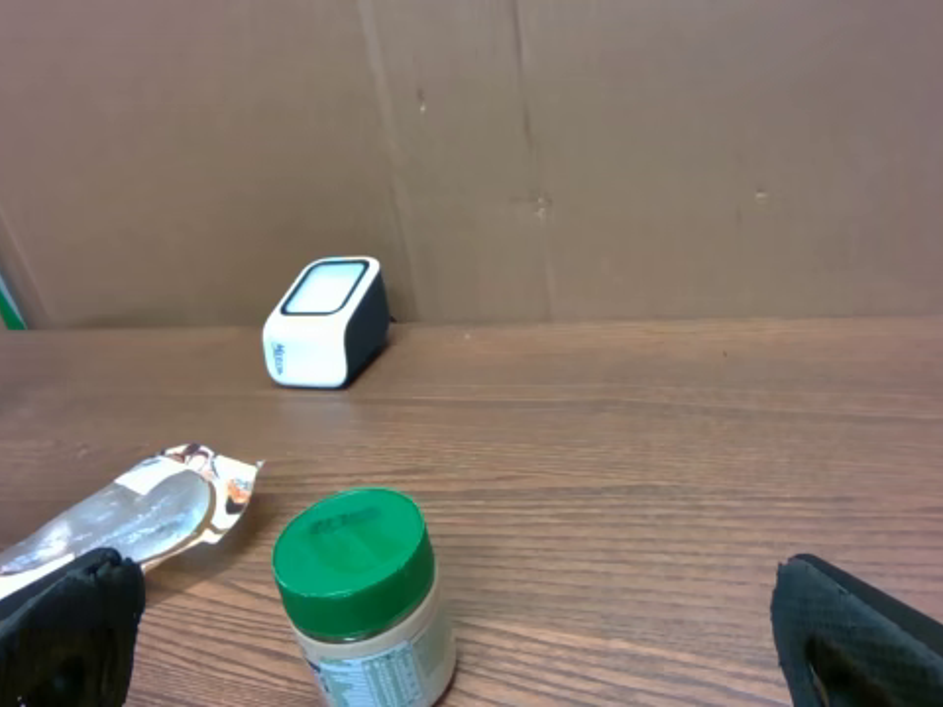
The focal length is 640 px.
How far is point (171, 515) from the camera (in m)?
0.386
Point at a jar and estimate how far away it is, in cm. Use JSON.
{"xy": [354, 560], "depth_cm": 25.5}
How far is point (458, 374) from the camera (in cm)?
57.4
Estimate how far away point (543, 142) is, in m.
0.578
